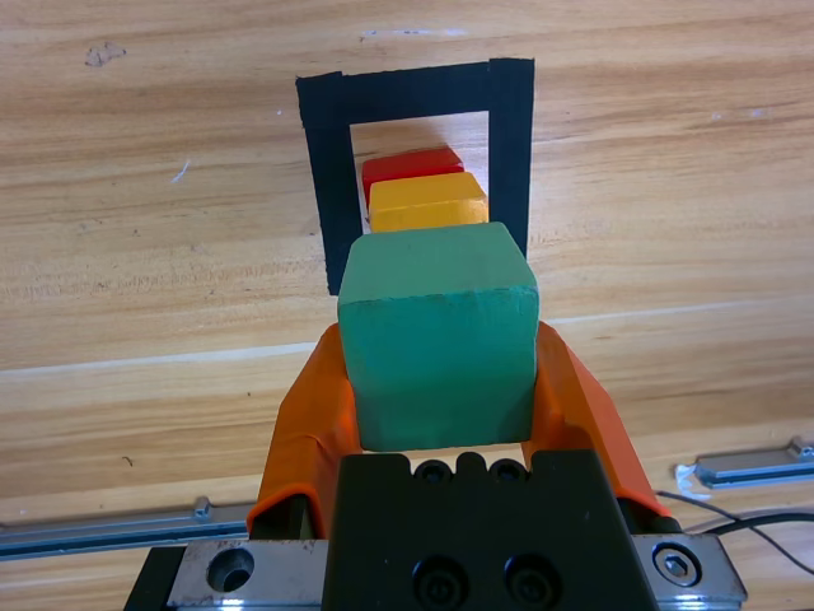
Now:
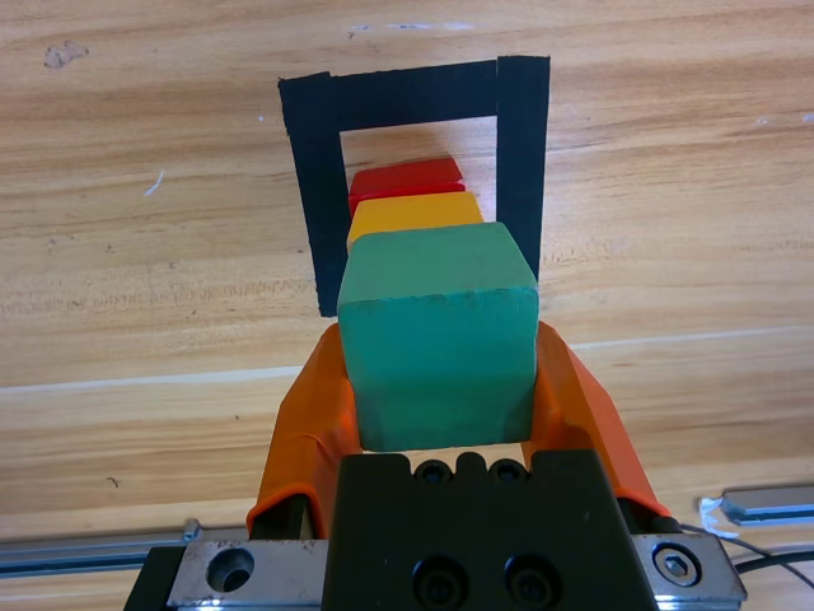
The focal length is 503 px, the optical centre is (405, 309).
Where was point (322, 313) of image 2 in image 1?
[331, 292]
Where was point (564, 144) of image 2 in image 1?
[547, 136]
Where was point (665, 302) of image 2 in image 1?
[639, 279]
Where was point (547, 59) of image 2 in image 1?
[532, 61]
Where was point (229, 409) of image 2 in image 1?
[242, 386]
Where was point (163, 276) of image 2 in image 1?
[184, 259]
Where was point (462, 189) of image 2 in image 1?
[461, 171]
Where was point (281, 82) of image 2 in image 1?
[298, 80]
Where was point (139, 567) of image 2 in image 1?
[151, 544]
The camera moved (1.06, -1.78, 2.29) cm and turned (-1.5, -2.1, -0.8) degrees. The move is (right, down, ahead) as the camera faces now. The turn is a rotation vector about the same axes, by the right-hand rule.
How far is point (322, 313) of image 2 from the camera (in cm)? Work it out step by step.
In image 1: (331, 292)
Lens distortion: small
Corrected for the turn = (331, 292) rotated by (1.5, 2.1, 0.8) degrees = (350, 278)
Disparity in y = 278 - 313 = -35 px
Pixels from centre = 278 - 309 = -31 px
Depth = (focal length × move down - pixels from centre × move ahead) / disparity = (503 × (-1.78) - (-31) × 2.29) / (-35) = (-895.34 - (-70.99)) / (-35) = -824.35 / (-35) = 23.6 cm
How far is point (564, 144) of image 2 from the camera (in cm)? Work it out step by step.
In image 1: (547, 136)
Lens distortion: small
Corrected for the turn = (547, 136) rotated by (1.5, 2.1, 0.8) degrees = (571, 121)
Disparity in y = 121 - 144 = -23 px
Pixels from centre = 121 - 309 = -188 px
Depth = (focal length × move down - pixels from centre × move ahead) / disparity = (503 × (-1.78) - (-188) × 2.29) / (-23) = (-895.34 - (-430.52)) / (-23) = -464.82 / (-23) = 20.2 cm
